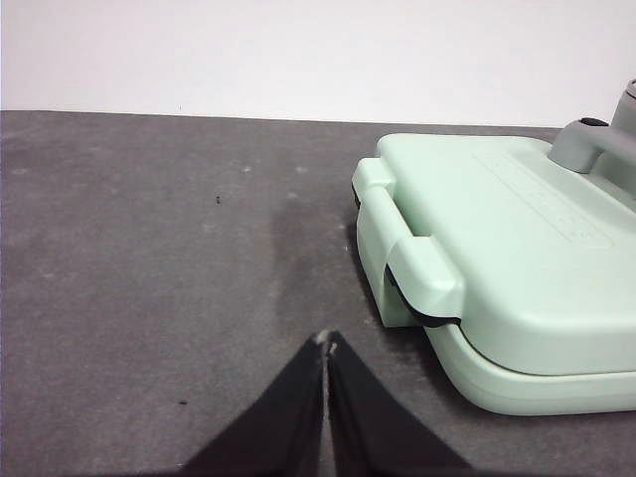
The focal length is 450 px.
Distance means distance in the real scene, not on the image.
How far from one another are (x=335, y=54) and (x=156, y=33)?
24.9 centimetres

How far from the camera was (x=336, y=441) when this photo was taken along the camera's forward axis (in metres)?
0.112

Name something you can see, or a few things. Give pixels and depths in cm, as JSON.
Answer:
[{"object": "griddle cover", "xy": [498, 239], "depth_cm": 25.2}]

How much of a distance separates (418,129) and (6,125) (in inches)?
22.70

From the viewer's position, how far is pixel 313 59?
0.664 metres

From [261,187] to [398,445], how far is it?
43.5cm

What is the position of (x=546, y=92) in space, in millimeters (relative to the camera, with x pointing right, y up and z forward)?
(361, 240, 743)

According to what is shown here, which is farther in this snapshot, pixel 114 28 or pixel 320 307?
pixel 114 28

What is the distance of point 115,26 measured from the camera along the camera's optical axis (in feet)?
1.981

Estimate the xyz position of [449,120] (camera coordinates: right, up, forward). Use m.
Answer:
(0.205, 0.195, 0.746)

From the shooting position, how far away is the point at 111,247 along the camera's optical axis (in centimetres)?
37.2

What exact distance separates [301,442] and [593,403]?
210 mm

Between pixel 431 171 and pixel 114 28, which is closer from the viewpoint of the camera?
pixel 431 171

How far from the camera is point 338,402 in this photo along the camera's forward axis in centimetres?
9.6

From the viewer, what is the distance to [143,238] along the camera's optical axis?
0.387 meters

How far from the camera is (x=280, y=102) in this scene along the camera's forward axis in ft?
2.269

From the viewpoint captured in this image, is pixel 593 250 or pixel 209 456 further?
pixel 593 250

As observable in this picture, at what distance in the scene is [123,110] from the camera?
66.2cm
